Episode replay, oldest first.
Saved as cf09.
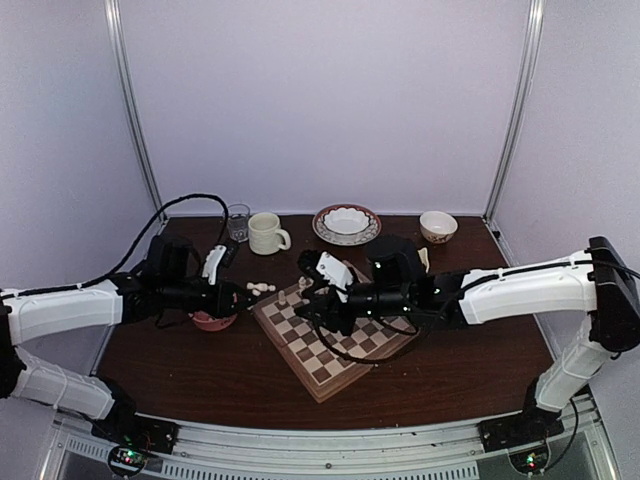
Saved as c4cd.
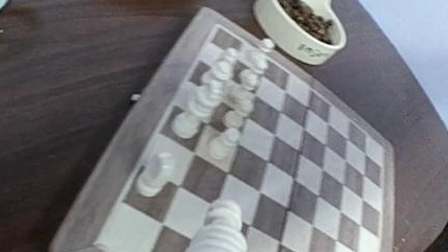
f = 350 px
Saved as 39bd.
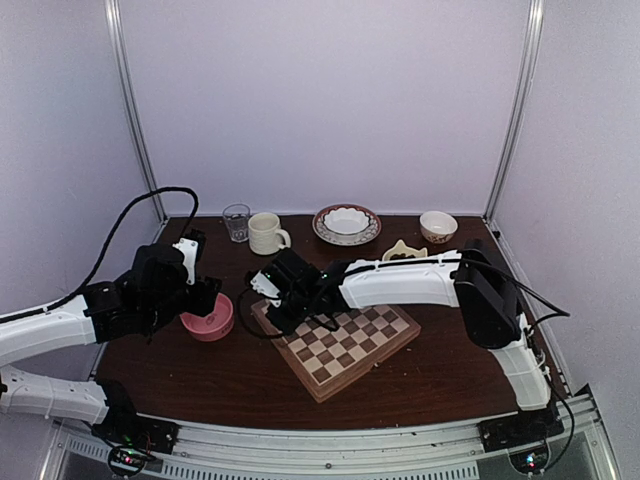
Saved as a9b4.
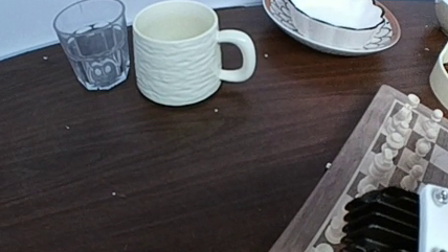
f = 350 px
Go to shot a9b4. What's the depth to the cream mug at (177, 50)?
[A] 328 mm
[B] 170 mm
A
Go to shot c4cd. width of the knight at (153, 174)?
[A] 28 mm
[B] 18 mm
B
